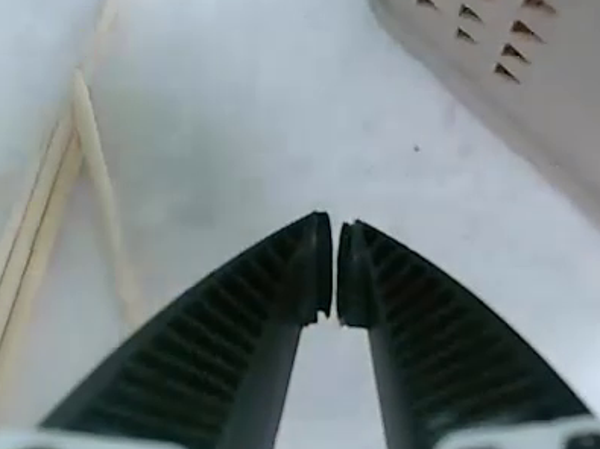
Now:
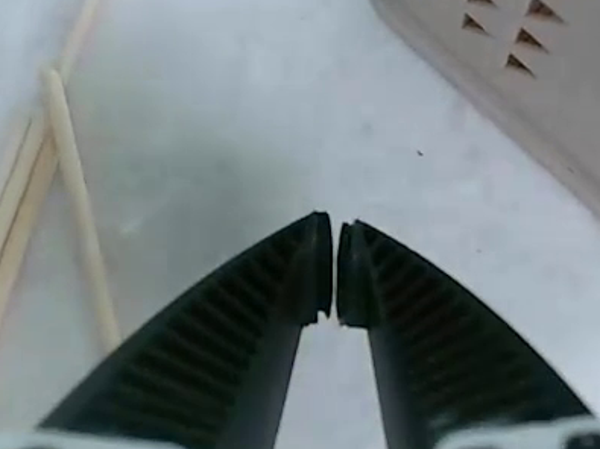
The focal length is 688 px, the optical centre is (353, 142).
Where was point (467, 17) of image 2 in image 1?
[458, 29]
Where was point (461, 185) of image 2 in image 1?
[453, 180]
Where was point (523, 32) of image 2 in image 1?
[508, 47]
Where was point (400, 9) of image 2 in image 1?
[397, 17]
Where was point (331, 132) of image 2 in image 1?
[334, 132]
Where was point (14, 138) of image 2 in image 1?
[41, 139]
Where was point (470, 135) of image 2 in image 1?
[462, 134]
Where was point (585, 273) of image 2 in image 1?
[567, 260]
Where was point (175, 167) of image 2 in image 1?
[191, 165]
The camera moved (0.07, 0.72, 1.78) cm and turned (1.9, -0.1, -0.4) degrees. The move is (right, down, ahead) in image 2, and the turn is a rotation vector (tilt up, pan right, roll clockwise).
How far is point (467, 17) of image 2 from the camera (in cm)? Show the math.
In image 1: (458, 29)
Lens distortion: small
Without the rotation = (458, 29) rotated by (-1.9, 0.1, 0.4) degrees = (459, 53)
Disparity in y = 53 − 17 = 36 px
Pixels from centre = 53 − 142 = -89 px
Depth = (focal length × move down − pixels from centre × move ahead) / disparity = (688 × 0.72 − (-89) × 1.78) / 36 = (495.36 − (-158.42)) / 36 = 653.78 / 36 = 18.2 cm
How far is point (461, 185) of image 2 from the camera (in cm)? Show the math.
In image 1: (453, 180)
Lens distortion: small
Without the rotation = (453, 180) rotated by (-1.9, 0.1, 0.4) degrees = (454, 204)
Disparity in y = 204 − 185 = 19 px
Pixels from centre = 204 − 142 = 62 px
Depth = (focal length × move down − pixels from centre × move ahead) / disparity = (688 × 0.72 − 62 × 1.78) / 19 = (495.36 − 110.36) / 19 = 385 / 19 = 20.3 cm
